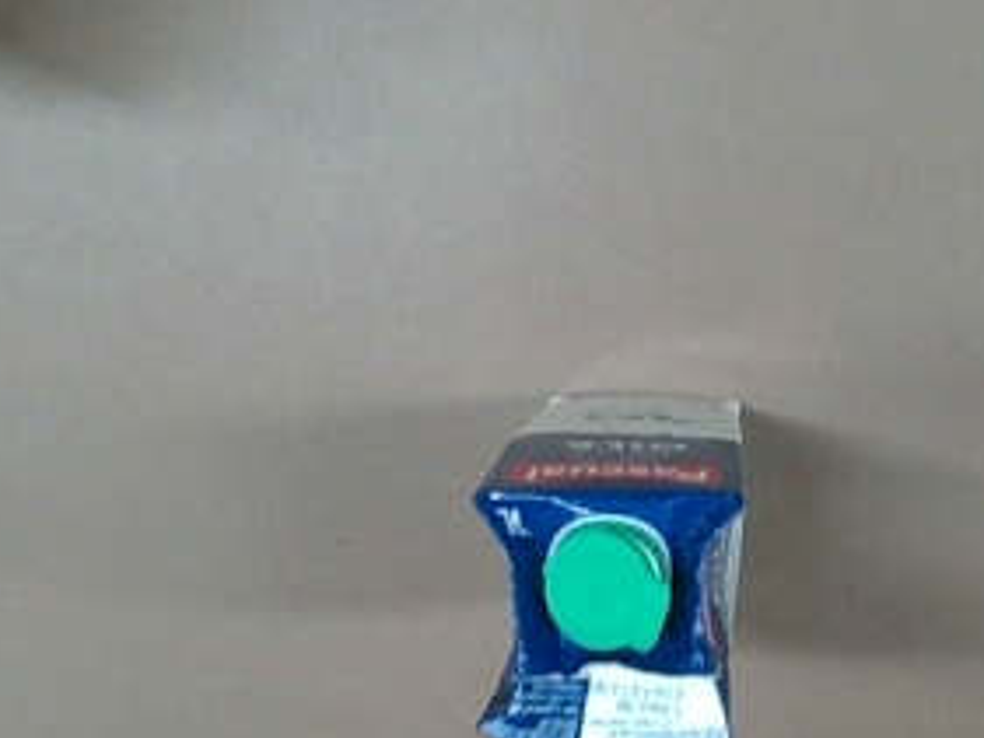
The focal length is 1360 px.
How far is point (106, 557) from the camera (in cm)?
55.9
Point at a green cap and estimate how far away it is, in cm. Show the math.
Position in the image: (611, 571)
Endpoints: (607, 519), (607, 652)
Span in the image = 652 - 519 = 133 px
Physical span ≈ 3.4 cm
Depth = focal length * physical span / span in the image = 1360 * 3.4 / 133 = 34.8 cm
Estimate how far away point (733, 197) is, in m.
0.518
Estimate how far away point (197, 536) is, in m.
0.555
